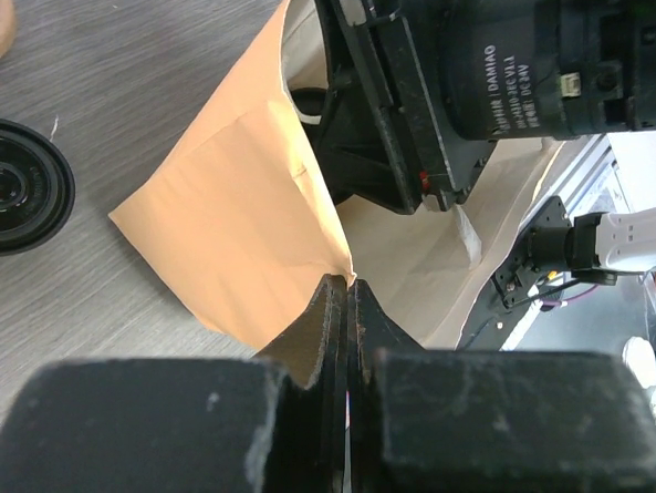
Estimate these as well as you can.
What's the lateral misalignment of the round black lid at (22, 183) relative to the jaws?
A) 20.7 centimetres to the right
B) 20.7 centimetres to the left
B) 20.7 centimetres to the left
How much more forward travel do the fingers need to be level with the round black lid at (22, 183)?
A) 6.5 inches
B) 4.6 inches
B) 4.6 inches
